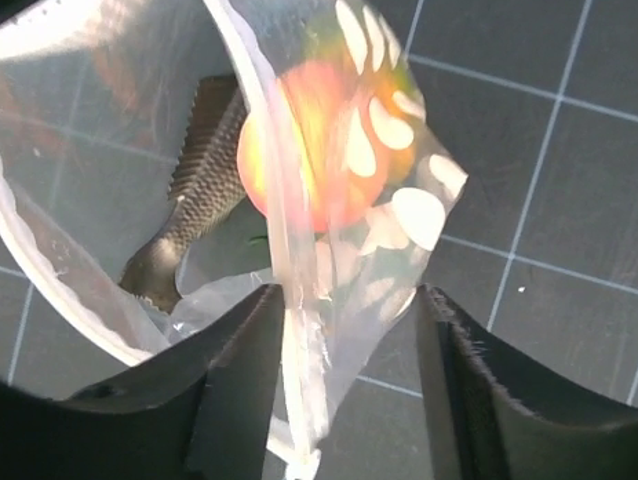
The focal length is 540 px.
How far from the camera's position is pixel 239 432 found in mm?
99

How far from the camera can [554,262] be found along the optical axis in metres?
0.35

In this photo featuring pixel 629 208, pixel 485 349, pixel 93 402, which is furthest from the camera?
pixel 629 208

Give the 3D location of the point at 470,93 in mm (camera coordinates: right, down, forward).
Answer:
(100, -97, 347)

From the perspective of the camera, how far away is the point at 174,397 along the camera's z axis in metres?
0.07

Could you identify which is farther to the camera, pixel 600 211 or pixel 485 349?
pixel 600 211

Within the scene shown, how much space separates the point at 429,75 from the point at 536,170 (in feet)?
0.31

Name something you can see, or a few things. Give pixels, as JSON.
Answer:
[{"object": "zipper", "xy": [32, 268]}, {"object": "orange fruit", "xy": [307, 157]}]

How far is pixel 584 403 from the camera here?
73 millimetres

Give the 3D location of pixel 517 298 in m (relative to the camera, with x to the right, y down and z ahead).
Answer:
(0.133, 0.039, 0.352)

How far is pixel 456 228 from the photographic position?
35.5cm

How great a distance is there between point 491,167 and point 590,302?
0.11 m

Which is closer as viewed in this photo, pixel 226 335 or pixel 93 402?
pixel 93 402

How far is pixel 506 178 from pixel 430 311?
0.811ft

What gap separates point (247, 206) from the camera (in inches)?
14.71

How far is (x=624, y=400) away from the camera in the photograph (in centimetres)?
34.7

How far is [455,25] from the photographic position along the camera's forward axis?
346mm

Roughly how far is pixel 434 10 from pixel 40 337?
35.7 centimetres
